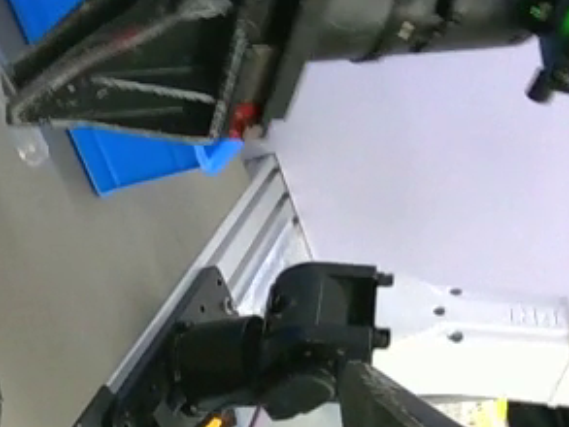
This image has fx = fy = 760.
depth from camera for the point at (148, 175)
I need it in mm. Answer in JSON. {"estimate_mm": 479}
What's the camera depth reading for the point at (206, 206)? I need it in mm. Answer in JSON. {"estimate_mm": 643}
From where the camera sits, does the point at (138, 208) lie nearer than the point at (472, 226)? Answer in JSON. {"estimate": true}
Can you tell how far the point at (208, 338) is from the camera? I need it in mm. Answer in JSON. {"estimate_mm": 505}
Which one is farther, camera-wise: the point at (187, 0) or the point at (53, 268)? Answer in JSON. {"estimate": "point at (53, 268)"}
